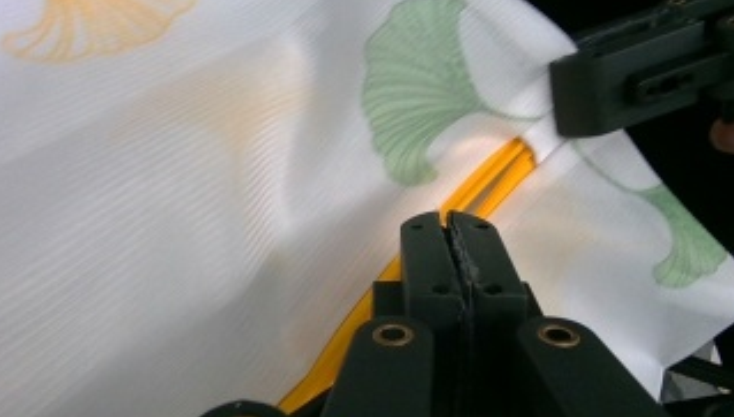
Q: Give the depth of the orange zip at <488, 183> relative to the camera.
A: 5.7 inches
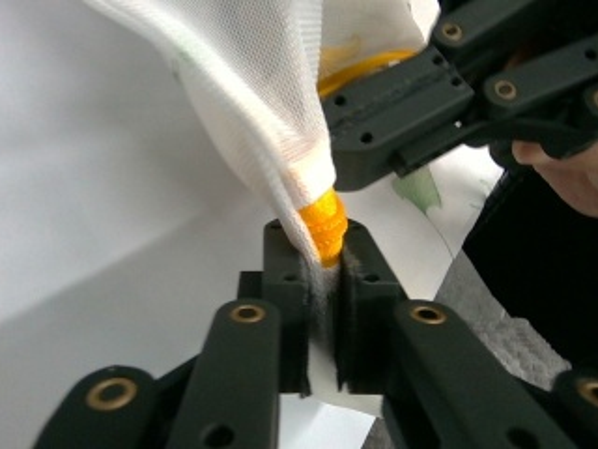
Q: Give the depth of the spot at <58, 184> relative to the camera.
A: 4.6 inches
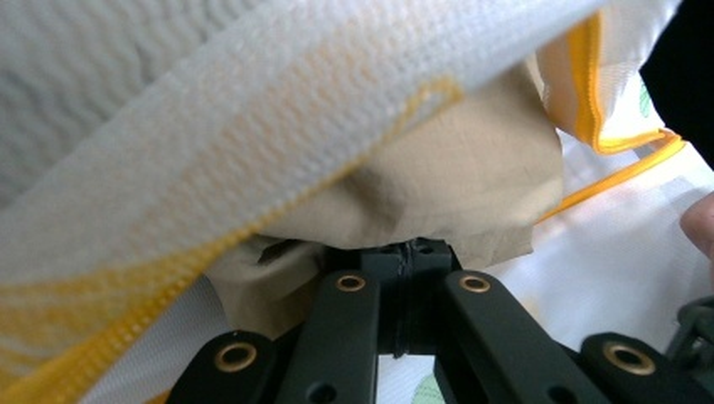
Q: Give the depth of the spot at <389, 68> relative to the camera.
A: 2.1 inches
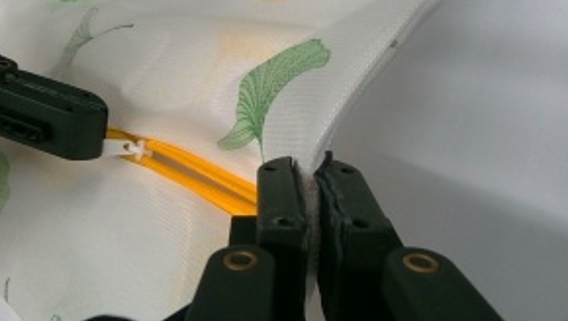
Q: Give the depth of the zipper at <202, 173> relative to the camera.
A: 6.6 inches
